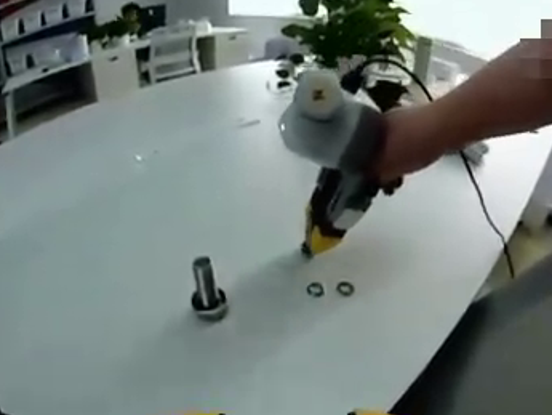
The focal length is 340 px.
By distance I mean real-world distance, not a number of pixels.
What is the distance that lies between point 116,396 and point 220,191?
0.336 metres

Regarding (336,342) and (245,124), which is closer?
(336,342)

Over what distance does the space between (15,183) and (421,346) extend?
2.600 ft

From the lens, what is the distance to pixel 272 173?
1.836 ft

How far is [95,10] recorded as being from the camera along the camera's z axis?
4.257 meters

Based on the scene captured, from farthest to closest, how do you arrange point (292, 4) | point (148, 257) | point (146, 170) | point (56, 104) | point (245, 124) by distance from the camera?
point (56, 104), point (292, 4), point (245, 124), point (146, 170), point (148, 257)

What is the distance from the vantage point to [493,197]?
1.780 ft

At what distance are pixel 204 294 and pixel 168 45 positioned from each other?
326.5cm

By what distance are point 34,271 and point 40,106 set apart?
498.7cm

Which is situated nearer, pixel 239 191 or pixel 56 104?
pixel 239 191

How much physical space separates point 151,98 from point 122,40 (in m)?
2.817

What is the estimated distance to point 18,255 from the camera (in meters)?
0.390

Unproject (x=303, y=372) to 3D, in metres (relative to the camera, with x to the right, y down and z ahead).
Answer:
(0.024, 0.145, 0.273)

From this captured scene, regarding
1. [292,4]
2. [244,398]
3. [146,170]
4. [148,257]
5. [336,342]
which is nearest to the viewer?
[244,398]

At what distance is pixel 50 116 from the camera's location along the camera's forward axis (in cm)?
354.9

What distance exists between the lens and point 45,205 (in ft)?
1.628

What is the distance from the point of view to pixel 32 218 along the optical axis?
18.28 inches

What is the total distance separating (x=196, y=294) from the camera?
32.1 cm

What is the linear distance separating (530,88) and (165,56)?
3.341 meters

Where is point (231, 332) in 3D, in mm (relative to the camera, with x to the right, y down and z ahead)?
(-44, 119, 308)

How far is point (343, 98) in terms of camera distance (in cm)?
24.8

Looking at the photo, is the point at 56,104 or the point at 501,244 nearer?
the point at 501,244

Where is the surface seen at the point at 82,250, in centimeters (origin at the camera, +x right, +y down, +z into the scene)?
(-26.2, 5.0, 40.2)
